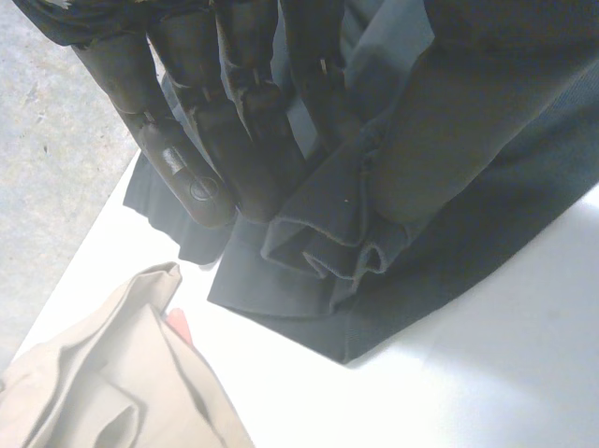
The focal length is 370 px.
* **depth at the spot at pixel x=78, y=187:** 53.2 centimetres.
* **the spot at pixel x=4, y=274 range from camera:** 50.9 centimetres.
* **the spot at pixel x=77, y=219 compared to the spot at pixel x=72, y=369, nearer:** The spot at pixel x=72, y=369.
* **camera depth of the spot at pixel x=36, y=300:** 54.0 centimetres.
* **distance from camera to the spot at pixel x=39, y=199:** 50.9 centimetres.
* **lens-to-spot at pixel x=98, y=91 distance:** 51.5 centimetres.
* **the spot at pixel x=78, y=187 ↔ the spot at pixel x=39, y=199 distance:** 5.2 centimetres.
